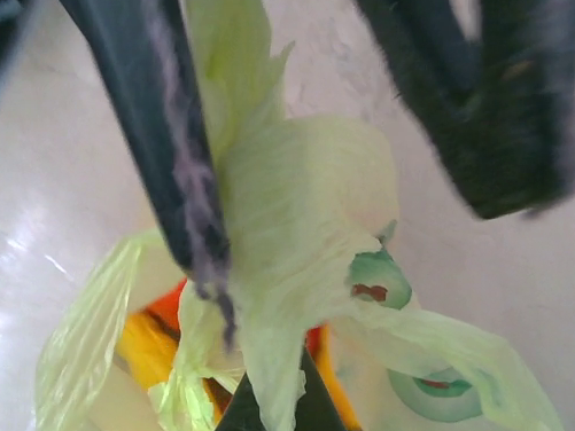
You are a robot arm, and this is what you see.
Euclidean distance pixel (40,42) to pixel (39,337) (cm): 24
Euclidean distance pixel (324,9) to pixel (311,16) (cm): 2
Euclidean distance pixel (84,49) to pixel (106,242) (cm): 18
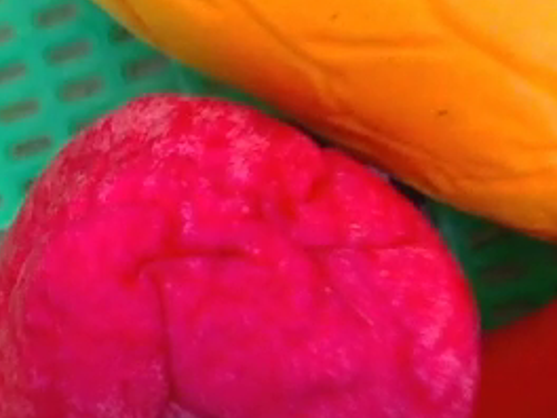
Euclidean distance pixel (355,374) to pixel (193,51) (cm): 5
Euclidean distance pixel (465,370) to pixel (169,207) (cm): 4
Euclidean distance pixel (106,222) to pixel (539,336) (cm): 7
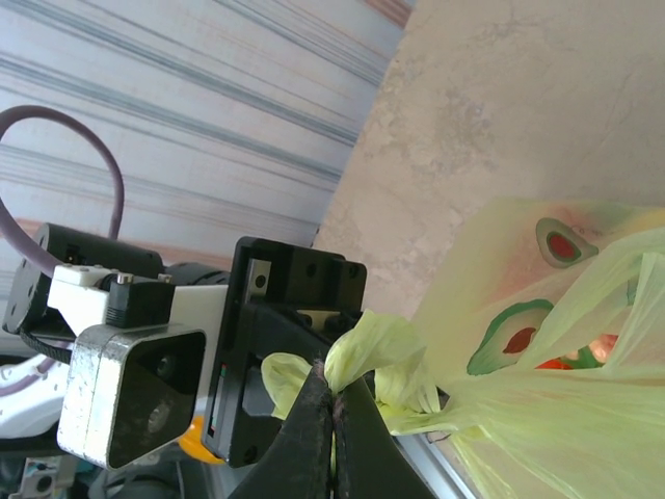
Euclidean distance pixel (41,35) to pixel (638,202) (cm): 68
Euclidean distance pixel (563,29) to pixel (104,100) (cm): 58
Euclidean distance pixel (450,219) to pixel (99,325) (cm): 43
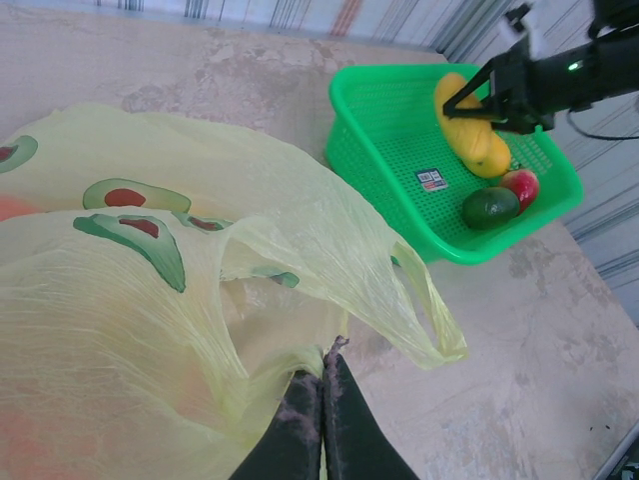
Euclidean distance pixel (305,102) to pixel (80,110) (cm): 30
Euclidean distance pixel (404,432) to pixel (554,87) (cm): 37
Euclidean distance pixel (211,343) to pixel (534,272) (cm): 57
